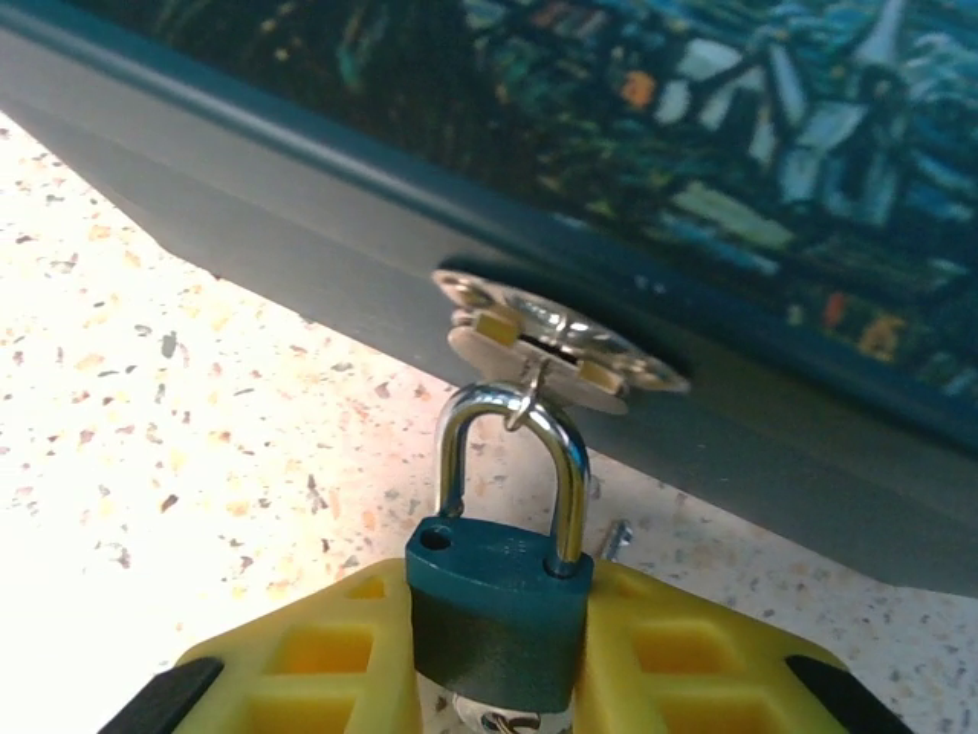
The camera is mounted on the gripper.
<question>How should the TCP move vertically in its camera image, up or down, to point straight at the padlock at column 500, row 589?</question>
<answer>Should be up.</answer>
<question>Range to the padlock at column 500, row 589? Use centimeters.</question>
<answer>The padlock at column 500, row 589 sits about 7.6 centimeters away.</answer>
